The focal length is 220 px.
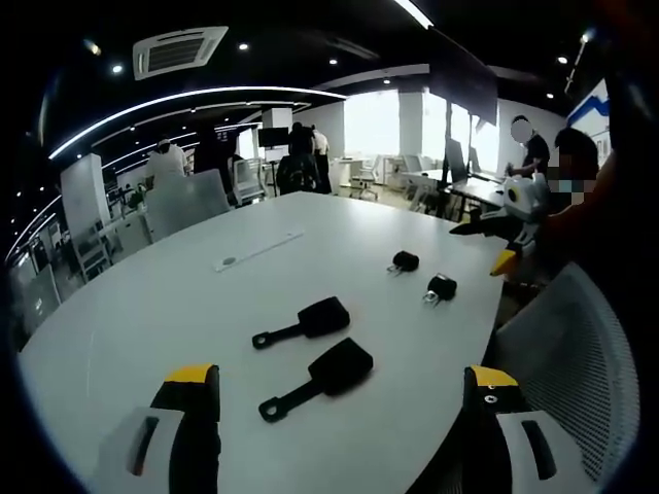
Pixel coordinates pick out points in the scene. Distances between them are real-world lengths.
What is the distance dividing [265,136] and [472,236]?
11.644 ft

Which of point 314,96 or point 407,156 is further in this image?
point 314,96

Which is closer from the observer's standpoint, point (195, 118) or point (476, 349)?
point (476, 349)

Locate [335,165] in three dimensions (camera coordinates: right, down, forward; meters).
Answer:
(-0.112, -2.087, 4.270)

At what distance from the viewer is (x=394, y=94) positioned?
3915mm

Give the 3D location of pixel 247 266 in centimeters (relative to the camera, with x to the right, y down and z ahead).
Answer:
(-22.6, 0.4, 49.9)

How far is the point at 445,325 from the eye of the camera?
31.6 centimetres

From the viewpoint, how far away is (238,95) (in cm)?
377.3

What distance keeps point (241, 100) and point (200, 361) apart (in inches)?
249.95

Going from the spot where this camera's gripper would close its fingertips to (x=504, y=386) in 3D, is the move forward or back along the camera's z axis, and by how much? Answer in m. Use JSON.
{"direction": "back", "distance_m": 0.047}

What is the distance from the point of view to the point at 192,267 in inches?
19.90

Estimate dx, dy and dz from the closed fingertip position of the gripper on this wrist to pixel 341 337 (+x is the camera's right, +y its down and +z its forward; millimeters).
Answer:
(-2, 50, 198)

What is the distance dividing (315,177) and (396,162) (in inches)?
90.14

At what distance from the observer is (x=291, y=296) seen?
397 mm

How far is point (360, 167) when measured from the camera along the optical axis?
456.5cm

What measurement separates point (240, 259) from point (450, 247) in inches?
22.28

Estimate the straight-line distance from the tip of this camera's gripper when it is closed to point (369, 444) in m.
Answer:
0.148

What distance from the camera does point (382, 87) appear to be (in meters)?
3.957

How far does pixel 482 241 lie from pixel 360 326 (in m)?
0.518

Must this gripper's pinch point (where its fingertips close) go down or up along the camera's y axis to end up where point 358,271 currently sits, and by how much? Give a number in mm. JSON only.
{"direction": "up", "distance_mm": 44}

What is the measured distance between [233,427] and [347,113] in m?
6.295

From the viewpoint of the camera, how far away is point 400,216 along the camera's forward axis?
0.771 meters

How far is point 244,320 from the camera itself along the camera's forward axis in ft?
1.126

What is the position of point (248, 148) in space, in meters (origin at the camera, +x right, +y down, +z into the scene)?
(-2.611, -3.287, 5.192)

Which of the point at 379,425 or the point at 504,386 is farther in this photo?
the point at 379,425

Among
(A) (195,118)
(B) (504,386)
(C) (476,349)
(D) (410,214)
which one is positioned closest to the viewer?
(B) (504,386)

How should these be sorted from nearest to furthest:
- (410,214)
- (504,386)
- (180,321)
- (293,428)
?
(504,386), (293,428), (180,321), (410,214)
